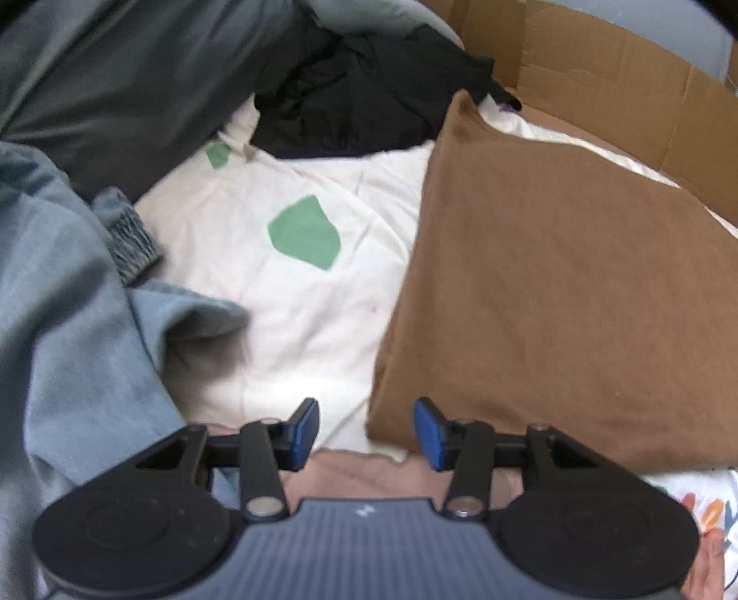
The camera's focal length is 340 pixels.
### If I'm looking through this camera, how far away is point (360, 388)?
about 0.201 m

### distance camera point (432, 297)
about 0.194 m

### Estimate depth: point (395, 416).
about 0.169 m

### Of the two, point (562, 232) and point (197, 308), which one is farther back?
point (562, 232)

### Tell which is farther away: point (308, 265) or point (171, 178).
point (171, 178)

